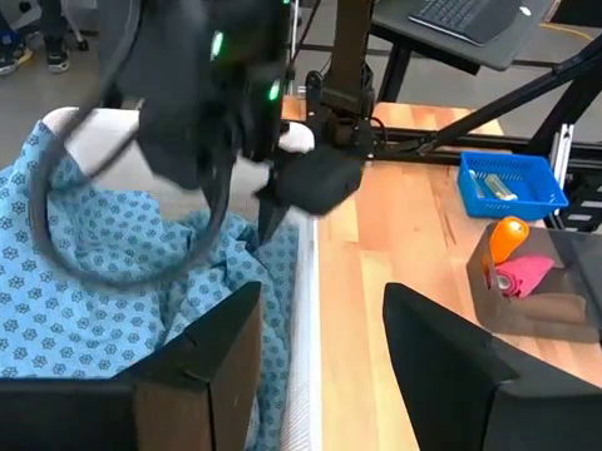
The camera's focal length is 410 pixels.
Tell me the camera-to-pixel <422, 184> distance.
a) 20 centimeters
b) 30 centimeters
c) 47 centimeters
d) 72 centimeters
d)
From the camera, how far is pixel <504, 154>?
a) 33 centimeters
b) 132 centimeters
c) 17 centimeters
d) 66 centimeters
d)
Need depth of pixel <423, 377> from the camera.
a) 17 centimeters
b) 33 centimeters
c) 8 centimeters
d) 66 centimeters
c)
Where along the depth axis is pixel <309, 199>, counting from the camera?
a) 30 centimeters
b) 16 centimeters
a)
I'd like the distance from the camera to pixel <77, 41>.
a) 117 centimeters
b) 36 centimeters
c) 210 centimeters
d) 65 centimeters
c)
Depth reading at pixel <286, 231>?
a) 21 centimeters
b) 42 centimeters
b)
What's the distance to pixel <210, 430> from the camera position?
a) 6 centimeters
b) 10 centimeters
a)
